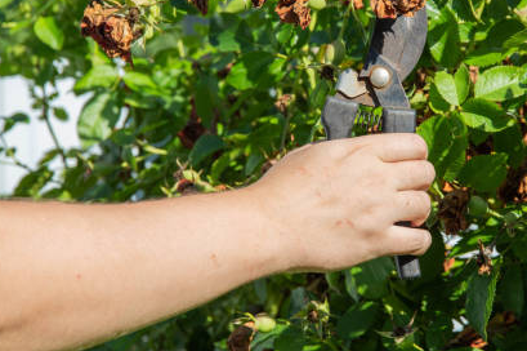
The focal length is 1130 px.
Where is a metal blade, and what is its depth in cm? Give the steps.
Pixel: (398, 41)
Edge pixels: (362, 74), (427, 14)
Apparent span = √((427 − 362)² + (74 − 14)²) = 88 px
True span ≈ 7.0 cm
Depth = focal length × true span ÷ apparent span = 1130 × 7.0 ÷ 88 = 89.9 cm
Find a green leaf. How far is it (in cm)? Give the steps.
Pixel: (481, 301)
Edge pixels: (479, 334), (483, 275)
Apparent span = √((483 − 479)² + (334 − 275)²) = 59 px
True span ≈ 4.8 cm
Depth = focal length × true span ÷ apparent span = 1130 × 4.8 ÷ 59 = 91.9 cm
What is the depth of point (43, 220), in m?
0.776
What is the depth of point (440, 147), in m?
0.924
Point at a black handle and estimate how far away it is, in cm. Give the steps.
Pixel: (409, 128)
Edge pixels: (398, 110), (409, 279)
Apparent span = √((409 − 398)² + (279 − 110)²) = 169 px
True span ≈ 13.3 cm
Depth = focal length × true span ÷ apparent span = 1130 × 13.3 ÷ 169 = 88.9 cm
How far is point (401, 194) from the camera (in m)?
0.850
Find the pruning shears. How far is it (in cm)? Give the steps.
Pixel: (380, 93)
Edge pixels: (385, 21), (398, 274)
Apparent span = √((398 − 385)² + (274 − 21)²) = 253 px
True span ≈ 20.1 cm
Depth = focal length × true span ÷ apparent span = 1130 × 20.1 ÷ 253 = 89.8 cm
